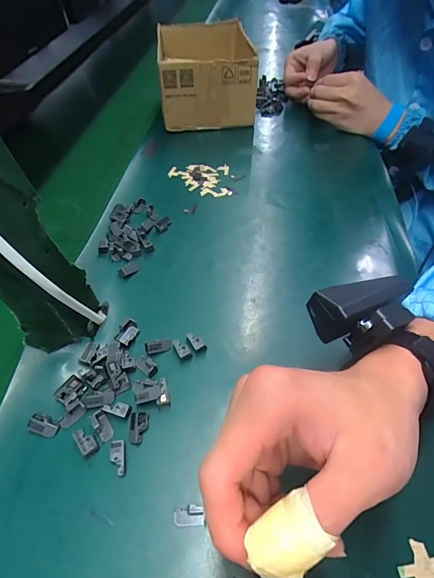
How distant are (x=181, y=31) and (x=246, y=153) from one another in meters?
0.306

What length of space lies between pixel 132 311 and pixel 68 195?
2.325 ft

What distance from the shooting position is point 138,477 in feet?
0.817

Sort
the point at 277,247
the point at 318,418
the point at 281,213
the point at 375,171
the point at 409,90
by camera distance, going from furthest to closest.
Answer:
the point at 409,90
the point at 375,171
the point at 281,213
the point at 277,247
the point at 318,418

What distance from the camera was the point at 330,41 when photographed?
608 mm

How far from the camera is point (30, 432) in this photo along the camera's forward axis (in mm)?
267

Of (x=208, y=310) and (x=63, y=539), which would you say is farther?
(x=208, y=310)

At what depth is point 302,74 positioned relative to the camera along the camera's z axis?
58.8cm

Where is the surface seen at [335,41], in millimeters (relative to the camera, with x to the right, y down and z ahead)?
(209, -440, 623)

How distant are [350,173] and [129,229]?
311 millimetres

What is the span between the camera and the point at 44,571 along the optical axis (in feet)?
0.708

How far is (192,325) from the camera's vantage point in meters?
0.324

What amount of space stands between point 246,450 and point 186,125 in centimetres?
55.1

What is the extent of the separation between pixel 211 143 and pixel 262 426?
1.663 feet

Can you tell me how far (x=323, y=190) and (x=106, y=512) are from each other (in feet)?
1.372

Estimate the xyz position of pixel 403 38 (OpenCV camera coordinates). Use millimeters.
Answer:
(275, -370, 518)

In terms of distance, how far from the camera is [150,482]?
247 millimetres

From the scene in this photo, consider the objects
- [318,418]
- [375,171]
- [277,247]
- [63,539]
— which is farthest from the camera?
[375,171]

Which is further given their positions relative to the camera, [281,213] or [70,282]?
[281,213]

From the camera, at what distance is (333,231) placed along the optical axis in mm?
407

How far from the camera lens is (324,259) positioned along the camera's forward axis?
14.68 inches

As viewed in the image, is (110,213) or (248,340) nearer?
(248,340)

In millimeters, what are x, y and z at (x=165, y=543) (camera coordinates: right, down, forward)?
(-33, 162, 223)
